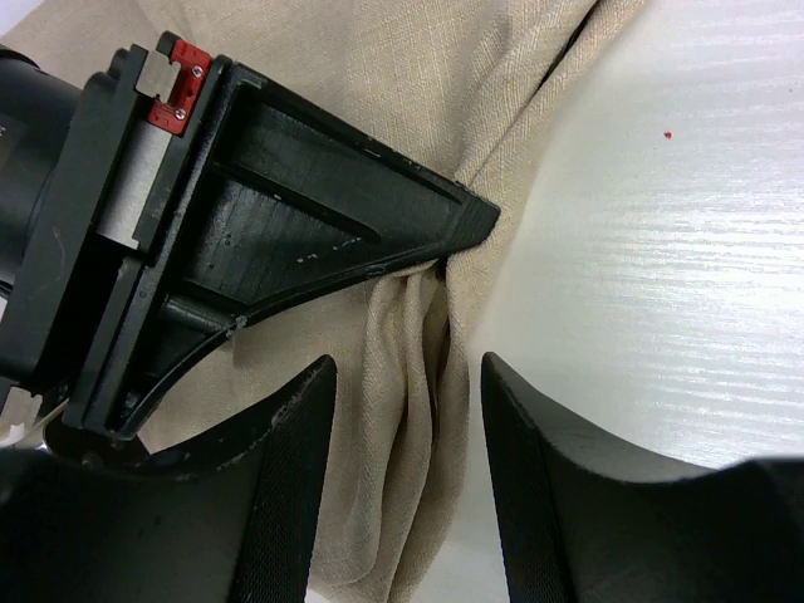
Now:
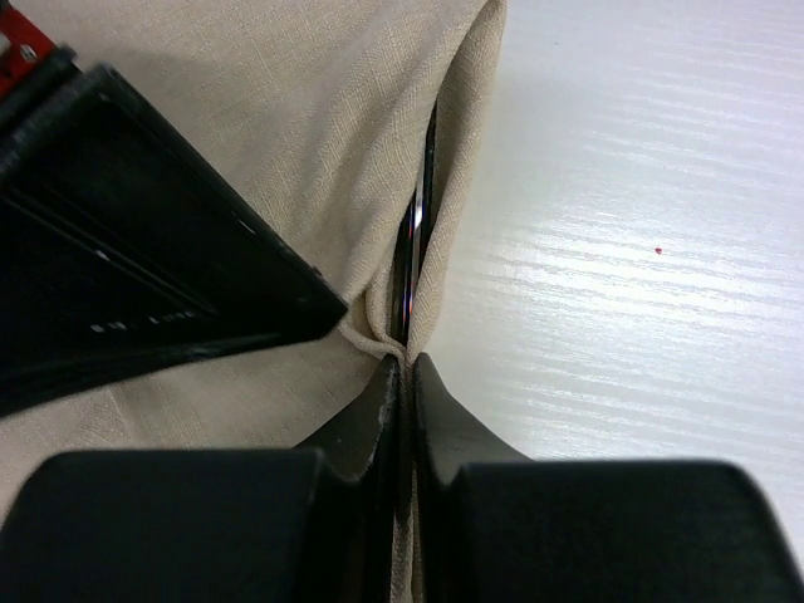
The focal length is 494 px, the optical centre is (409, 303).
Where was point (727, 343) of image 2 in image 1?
[763, 220]
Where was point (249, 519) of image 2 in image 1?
on the gripper
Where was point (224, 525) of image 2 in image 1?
on the gripper
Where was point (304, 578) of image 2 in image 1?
on the gripper
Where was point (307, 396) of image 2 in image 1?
[338, 324]
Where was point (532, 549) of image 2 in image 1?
on the gripper
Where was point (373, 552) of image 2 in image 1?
on the gripper
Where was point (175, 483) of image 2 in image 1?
on the gripper
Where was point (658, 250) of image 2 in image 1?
[669, 134]
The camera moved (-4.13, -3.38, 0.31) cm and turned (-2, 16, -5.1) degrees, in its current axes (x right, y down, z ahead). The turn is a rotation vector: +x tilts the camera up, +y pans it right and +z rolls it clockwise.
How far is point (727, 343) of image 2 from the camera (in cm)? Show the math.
In image 1: (763, 220)
Lens distortion: small
With the camera's turn undone = (763, 220) rotated by (2, -16, 5.1) degrees = (592, 237)
Parallax in x = 592 - 727 = -135 px
Pixels from centre = 592 - 409 = 183 px
Depth = (focal length * move right - pixels from centre * move ahead) / parallax = (494 * (-4.13) - 183 * 0.31) / (-135) = (-2040.22 - 56.73) / (-135) = -2096.95 / (-135) = 15.5 cm
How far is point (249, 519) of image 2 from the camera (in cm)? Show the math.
In image 1: it moves with the camera, so can't triangulate
Depth: about 3.2 cm
